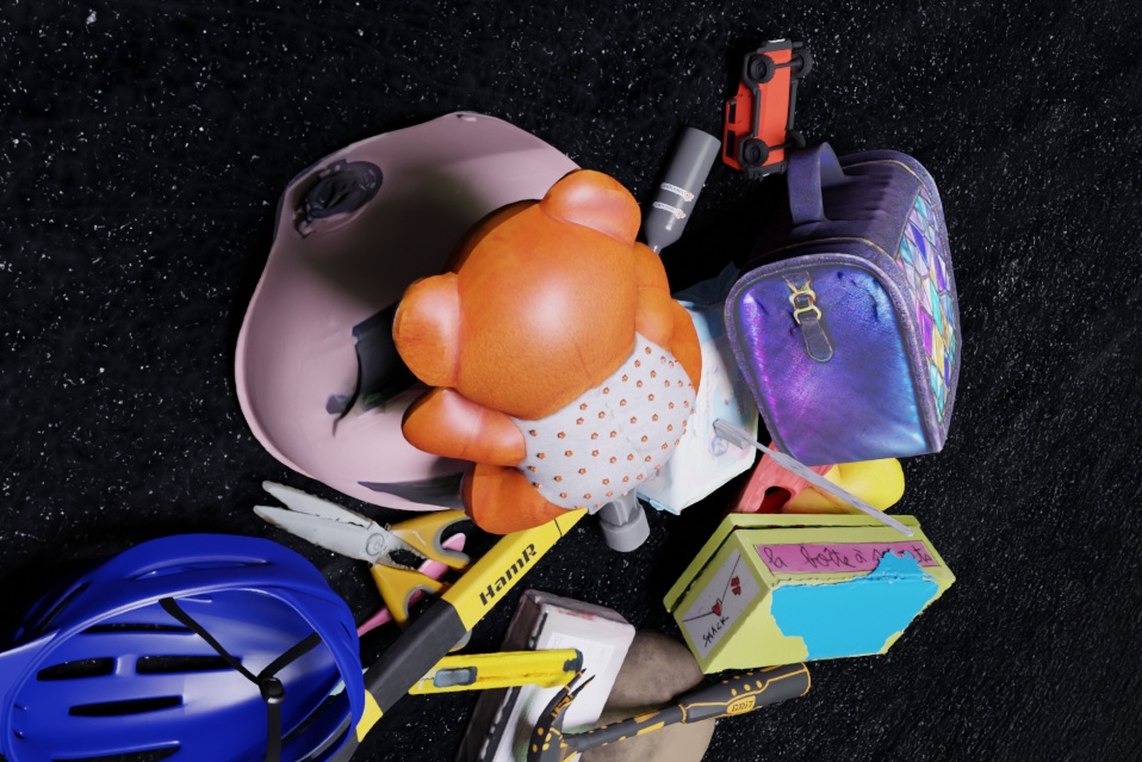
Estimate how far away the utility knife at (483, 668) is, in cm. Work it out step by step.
Opposite edges: (419, 679), (581, 671)
Physical size across the view ≈ 11.8 cm
Size in pixels = √((581 - 419)² + (679 - 671)²) = 162 px
Focal length ≈ 1090 px
Depth = focal length × physical size / size in pixels = 1090 × 11.8 / 162 = 79.4 cm
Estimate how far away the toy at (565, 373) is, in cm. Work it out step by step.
Opposite edges: (402, 431), (669, 286)
Physical size across the view ≈ 14.9 cm
Size in pixels = √((669 - 402)² + (431 - 286)²) = 304 px
Depth = focal length × physical size / size in pixels = 1090 × 14.9 / 304 = 53.4 cm
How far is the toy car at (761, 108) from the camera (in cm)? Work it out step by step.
Opposite edges: (776, 39), (757, 177)
Physical size across the view ≈ 10.3 cm
Size in pixels = √((776 - 757)² + (177 - 39)²) = 139 px
Depth = focal length × physical size / size in pixels = 1090 × 10.3 / 139 = 80.8 cm
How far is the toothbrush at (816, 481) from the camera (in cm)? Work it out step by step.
Opposite edges: (713, 423), (909, 528)
Physical size across the view ≈ 15.6 cm
Size in pixels = √((909 - 713)² + (528 - 423)²) = 222 px
Depth = focal length × physical size / size in pixels = 1090 × 15.6 / 222 = 76.6 cm
